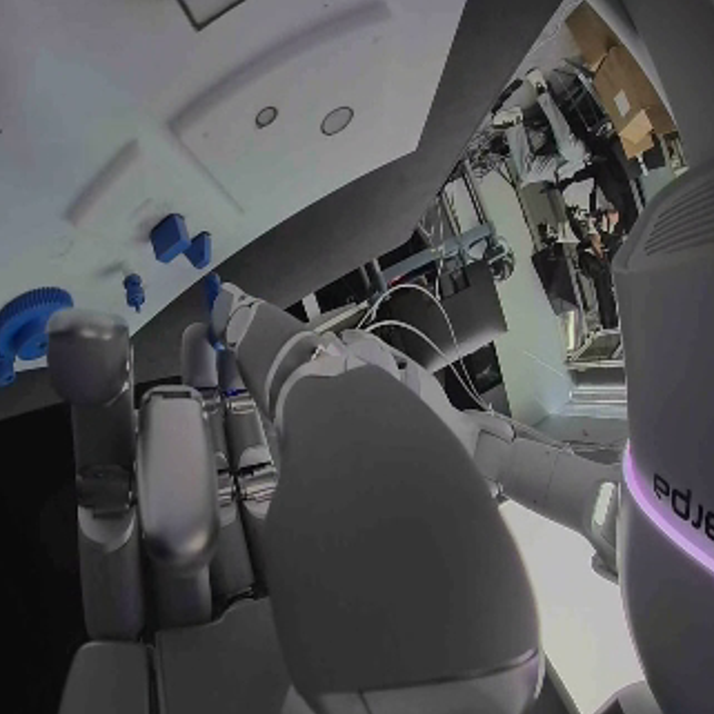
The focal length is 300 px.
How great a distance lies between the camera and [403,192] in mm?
379

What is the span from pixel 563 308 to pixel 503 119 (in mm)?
1774

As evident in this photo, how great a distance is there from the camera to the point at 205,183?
0.158m

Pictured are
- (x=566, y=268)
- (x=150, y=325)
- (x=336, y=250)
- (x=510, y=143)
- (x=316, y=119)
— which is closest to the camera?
(x=316, y=119)

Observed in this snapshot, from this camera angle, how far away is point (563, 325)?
10.733 feet

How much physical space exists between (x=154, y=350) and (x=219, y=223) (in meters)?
0.277

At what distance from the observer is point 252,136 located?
0.145 m

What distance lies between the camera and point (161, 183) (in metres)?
0.132

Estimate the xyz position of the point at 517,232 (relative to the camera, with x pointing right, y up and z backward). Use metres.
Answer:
(1.809, 1.153, -3.105)

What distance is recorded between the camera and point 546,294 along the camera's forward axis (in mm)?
3225

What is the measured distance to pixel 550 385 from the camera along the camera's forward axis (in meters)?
3.434

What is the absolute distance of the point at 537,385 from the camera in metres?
3.446

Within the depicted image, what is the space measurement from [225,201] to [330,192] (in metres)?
0.109

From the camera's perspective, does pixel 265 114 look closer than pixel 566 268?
Yes

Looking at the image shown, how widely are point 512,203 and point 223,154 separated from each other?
11.968 feet

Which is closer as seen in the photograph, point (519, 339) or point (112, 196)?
point (112, 196)

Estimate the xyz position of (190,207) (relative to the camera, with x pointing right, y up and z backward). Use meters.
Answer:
(-0.103, 0.081, -0.166)

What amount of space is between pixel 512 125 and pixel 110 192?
2.967 metres

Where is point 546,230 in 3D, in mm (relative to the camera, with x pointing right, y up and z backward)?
(2007, 1116, -2820)

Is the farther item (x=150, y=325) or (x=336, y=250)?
(x=336, y=250)

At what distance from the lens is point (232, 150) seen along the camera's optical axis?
0.475 feet

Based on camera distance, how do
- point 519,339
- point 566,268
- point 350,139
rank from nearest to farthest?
point 350,139 < point 566,268 < point 519,339

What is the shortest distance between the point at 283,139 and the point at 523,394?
13.057ft
